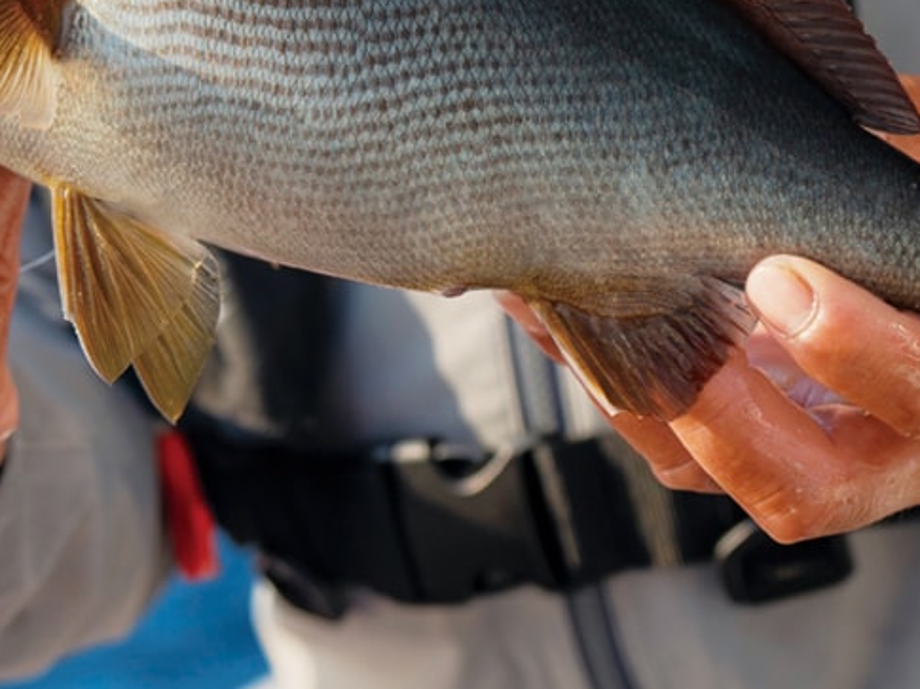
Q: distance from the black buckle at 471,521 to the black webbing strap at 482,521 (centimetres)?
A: I'd say 0.3 centimetres.
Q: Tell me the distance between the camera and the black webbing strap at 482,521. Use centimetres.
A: The camera is 59.2 centimetres from the black webbing strap at 482,521.
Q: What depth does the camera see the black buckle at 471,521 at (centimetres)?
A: Roughly 59.3 centimetres from the viewpoint.
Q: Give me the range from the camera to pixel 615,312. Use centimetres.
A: Pixel 615,312 sits about 45.2 centimetres away.
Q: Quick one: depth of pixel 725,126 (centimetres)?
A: About 44.4 centimetres.
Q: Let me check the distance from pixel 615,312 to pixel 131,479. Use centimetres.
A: approx 26.1 centimetres
